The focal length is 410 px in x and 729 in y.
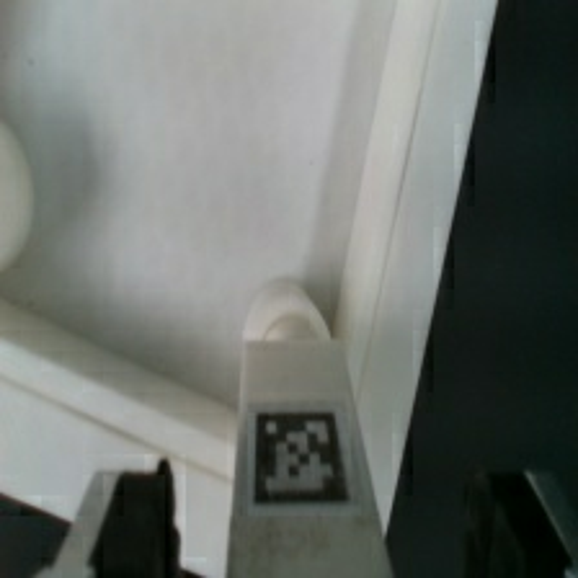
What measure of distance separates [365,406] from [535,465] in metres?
0.101

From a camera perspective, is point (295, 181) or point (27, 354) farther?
point (295, 181)

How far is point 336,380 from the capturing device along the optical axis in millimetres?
114

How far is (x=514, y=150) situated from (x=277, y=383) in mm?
130

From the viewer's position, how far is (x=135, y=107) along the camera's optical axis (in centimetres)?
15.1

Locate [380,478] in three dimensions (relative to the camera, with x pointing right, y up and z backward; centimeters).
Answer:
(3.2, -4.1, -15.1)

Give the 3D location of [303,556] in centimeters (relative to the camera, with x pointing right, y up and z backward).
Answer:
(0.2, -3.0, -8.0)

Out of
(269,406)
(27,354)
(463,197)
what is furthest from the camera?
(463,197)

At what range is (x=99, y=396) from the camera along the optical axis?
133mm

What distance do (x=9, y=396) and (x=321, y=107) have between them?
4.81 inches

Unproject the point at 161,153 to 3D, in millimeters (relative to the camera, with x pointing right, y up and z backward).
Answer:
(-50, 28, -154)

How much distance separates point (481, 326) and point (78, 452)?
0.163 m

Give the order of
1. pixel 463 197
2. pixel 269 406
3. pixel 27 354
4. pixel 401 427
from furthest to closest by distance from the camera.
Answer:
pixel 463 197 > pixel 401 427 > pixel 27 354 > pixel 269 406

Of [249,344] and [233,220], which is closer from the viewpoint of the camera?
[249,344]

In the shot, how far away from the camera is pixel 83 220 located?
151mm

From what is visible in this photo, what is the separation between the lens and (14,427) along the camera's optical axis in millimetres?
130

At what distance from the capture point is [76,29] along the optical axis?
146 mm

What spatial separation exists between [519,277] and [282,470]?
14.0 cm

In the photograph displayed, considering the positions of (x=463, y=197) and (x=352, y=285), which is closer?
(x=352, y=285)

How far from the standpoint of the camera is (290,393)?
10.9 cm

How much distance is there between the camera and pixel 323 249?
0.547 ft

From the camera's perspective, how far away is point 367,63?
16.4 cm

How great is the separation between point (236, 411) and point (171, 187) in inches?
2.19
